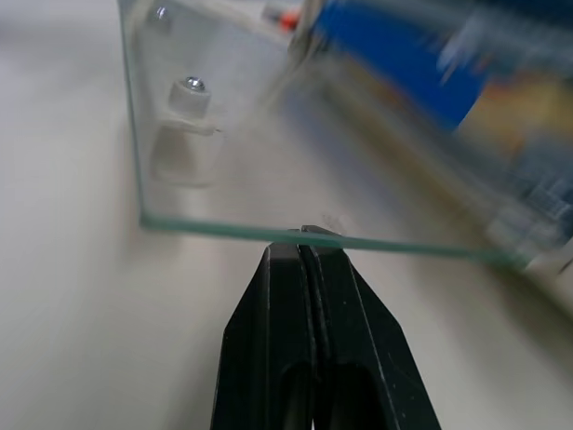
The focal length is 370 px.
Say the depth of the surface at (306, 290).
about 2.7 inches
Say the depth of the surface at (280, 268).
about 2.8 inches
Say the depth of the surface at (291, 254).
about 3.0 inches
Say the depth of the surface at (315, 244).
about 3.1 inches
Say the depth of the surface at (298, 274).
about 2.8 inches
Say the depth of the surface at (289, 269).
about 2.8 inches
